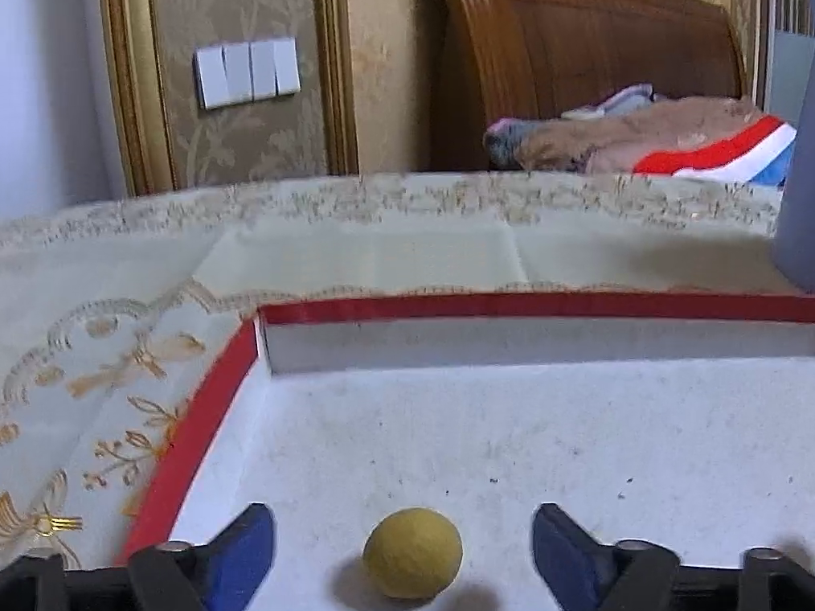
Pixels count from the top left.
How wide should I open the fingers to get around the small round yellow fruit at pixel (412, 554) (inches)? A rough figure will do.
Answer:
It's about 1 in across.
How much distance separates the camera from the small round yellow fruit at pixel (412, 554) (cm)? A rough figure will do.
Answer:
Somewhere near 16 cm.
